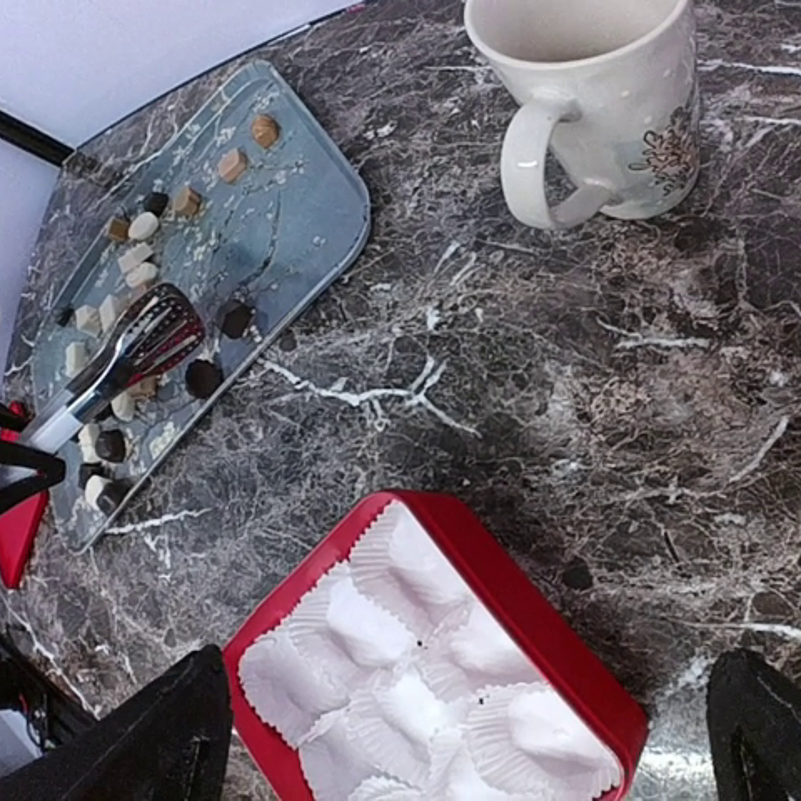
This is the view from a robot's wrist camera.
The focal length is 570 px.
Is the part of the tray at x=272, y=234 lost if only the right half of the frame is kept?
yes
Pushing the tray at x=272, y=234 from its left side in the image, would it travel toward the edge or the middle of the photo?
the middle
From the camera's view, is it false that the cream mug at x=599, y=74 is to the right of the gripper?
no
